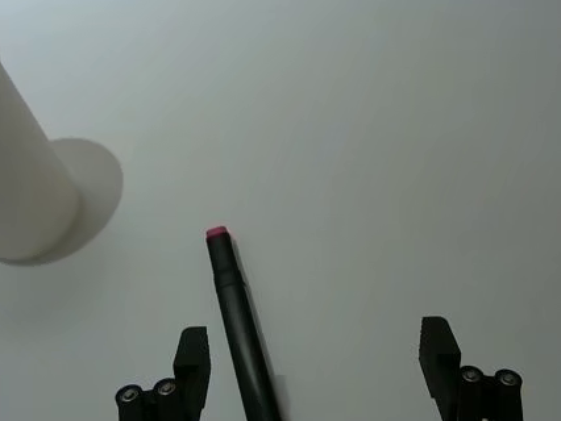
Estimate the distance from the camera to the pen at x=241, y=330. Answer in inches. 10.2
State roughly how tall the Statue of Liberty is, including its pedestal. The Statue of Liberty is about 93 metres tall from the ground to the tip of the torch.
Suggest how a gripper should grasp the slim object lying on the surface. Close gently across its narrow barrel
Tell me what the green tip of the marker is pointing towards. The marker's tip isn't green but pinkish-red, and it points towards the top of the image.
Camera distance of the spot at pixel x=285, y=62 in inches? 14.7
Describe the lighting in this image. Dim and soft, with faint shadows
